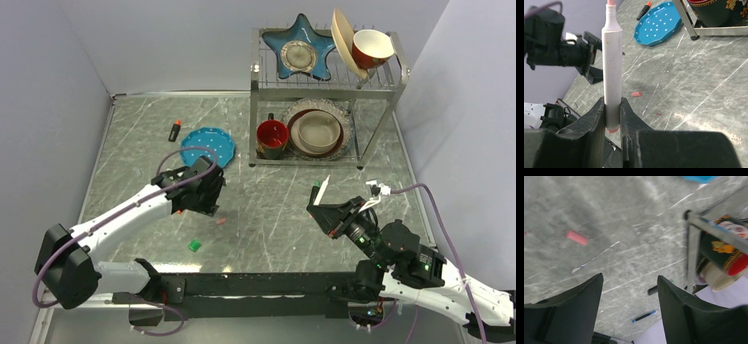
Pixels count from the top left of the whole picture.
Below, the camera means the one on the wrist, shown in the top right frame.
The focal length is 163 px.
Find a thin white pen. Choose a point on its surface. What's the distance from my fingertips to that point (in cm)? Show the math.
Where the fingertips would meet: at (612, 101), depth: about 14.9 cm
Thin white pen: at (612, 57), depth: about 10.5 cm
Ahead = object depth - fingertip depth = 10.5 - 14.9 = -4.4 cm
Right of the fingertips: about 0.1 cm
Down from the fingertips: about -3.4 cm
Total distance = sqrt(ahead^2 + right^2 + down^2) = sqrt((-4.4)^2 + 0.1^2 + (-3.4)^2) = 5.6 cm
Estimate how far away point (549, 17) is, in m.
0.295
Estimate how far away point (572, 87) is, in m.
0.821
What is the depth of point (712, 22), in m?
0.369
